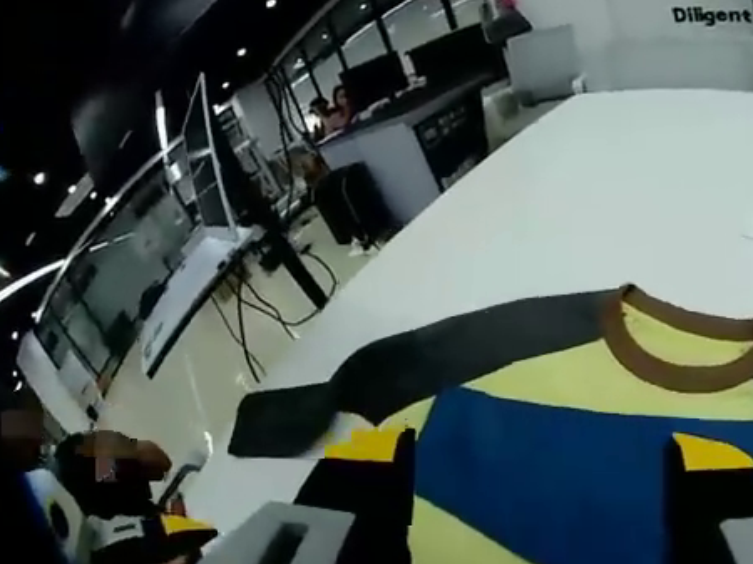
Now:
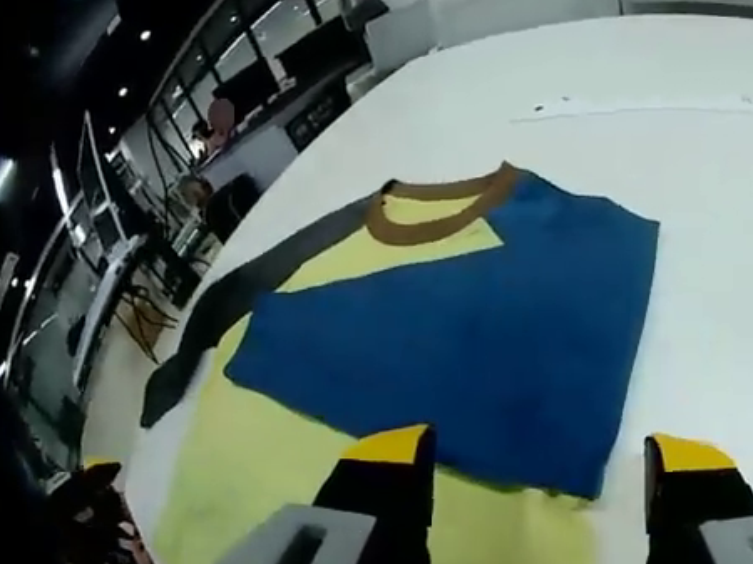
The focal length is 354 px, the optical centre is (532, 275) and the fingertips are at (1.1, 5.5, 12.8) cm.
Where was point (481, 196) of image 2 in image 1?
[751, 347]
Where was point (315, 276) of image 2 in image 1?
[535, 390]
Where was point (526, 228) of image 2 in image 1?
out of view
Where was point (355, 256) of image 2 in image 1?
[593, 381]
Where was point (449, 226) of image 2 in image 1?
[718, 379]
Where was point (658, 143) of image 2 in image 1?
out of view
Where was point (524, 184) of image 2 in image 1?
out of view
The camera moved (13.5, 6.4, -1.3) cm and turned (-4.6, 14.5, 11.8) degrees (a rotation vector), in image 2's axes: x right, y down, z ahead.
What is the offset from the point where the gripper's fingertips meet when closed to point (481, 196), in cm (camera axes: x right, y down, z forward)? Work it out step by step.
In image 1: (751, 347)
Lens distortion: too large to triangulate
Estimated depth ~ 25.2 cm
Right of the camera = (x - centre x) * depth / focal length = (481 - 532) * 25.2 / 354 = -3.6 cm
Down from the camera = (y - centre y) * depth / focal length = (196 - 275) * 25.2 / 354 = -5.6 cm
From the fingertips = (right, down, depth) - fingertips = (-3.6, -5.6, 25.2) - (1.1, 5.5, 12.8) = (-4.7, -11.1, 12.4) cm
Between the fingers? no
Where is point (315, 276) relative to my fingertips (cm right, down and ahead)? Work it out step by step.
In image 1: (535, 390)
Lens distortion: too large to triangulate
Estimated depth ~ 25.3 cm
Right of the camera ~ -17.9 cm
Down from the camera ~ 0.2 cm
From the fingertips = (right, down, depth) - fingertips = (-17.9, 0.2, 25.3) - (1.1, 5.5, 12.8) = (-19.0, -5.3, 12.5) cm
Between the fingers? no
